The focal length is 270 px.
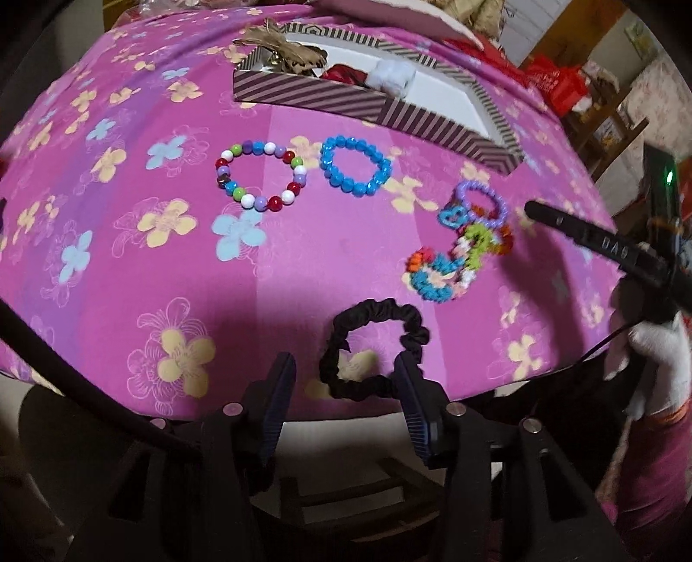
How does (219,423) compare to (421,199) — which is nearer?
(219,423)

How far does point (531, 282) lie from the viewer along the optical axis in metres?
0.218

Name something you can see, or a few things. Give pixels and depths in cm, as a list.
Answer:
- black scrunchie (373, 348): 15.7 cm

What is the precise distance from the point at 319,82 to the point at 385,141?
86mm

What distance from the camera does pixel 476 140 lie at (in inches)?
8.90

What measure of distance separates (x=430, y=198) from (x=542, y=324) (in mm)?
163

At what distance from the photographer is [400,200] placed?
0.201 metres

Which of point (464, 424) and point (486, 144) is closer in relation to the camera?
point (464, 424)

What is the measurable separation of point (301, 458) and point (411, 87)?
2.326 feet

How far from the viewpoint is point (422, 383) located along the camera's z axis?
0.092m

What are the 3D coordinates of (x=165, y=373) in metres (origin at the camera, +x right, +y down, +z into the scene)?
(-0.102, 0.047, 0.119)

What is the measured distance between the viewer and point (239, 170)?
0.173 metres

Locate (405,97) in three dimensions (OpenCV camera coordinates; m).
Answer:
(0.076, -0.247, 0.269)

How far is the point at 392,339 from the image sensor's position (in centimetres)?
16.2

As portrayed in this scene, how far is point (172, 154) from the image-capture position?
16.3 centimetres

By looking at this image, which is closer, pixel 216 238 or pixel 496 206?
pixel 216 238

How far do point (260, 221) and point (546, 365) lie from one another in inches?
10.82

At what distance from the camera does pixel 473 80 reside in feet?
1.025
